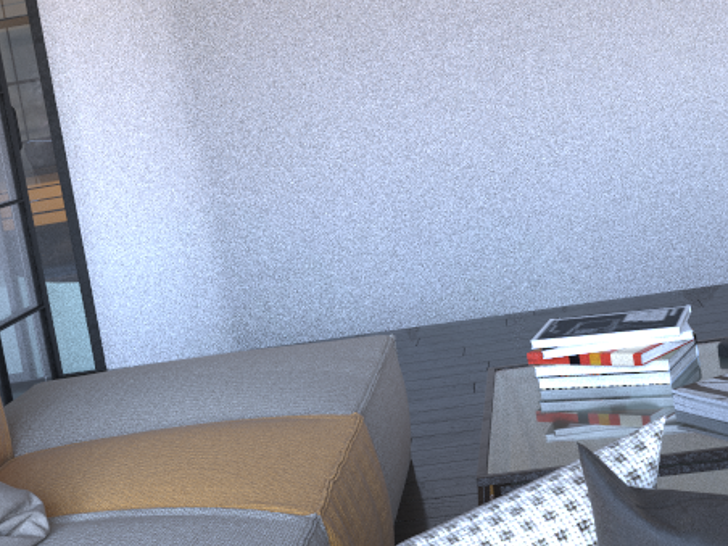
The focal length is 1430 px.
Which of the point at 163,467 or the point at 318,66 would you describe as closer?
the point at 163,467

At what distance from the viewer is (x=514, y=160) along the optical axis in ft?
18.7

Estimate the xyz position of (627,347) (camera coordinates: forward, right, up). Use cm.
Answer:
(260, 47, -13)

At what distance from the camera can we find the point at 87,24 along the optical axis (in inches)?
228

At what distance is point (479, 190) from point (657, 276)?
772mm

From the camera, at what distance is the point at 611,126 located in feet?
18.5

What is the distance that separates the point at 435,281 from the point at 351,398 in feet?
8.92

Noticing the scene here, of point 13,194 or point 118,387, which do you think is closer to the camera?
point 118,387

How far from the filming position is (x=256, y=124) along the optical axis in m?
5.78

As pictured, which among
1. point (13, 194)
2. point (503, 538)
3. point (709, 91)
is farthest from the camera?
point (709, 91)

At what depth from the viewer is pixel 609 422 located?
7.76ft

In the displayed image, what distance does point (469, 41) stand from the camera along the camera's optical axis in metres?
5.64

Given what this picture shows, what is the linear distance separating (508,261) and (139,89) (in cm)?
165

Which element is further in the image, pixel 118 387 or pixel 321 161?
pixel 321 161

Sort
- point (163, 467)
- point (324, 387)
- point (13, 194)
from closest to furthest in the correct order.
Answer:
point (163, 467) → point (324, 387) → point (13, 194)

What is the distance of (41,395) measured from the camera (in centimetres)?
357

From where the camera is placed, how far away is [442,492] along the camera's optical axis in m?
3.53

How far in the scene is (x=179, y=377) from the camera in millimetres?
3367

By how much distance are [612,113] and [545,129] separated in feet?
0.87

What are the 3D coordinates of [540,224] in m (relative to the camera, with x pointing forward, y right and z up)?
(5.72, 0.69, 0.19)

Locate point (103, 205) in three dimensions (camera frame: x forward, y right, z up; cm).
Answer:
(589, -108, 28)

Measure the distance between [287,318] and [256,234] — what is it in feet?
1.21

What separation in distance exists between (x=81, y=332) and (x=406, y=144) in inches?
62.9
